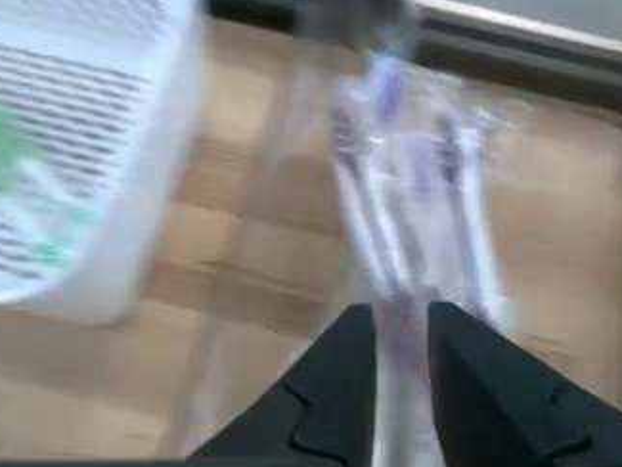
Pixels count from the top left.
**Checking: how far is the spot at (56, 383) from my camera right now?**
Along the camera's viewing axis, the spot at (56, 383) is 249 mm out.

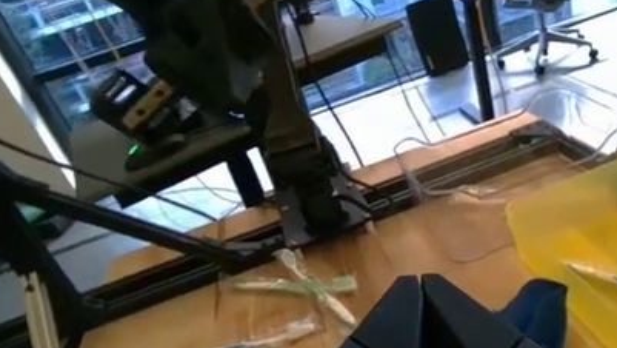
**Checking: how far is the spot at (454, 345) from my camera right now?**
Along the camera's viewing axis, the spot at (454, 345) is 70 mm out.

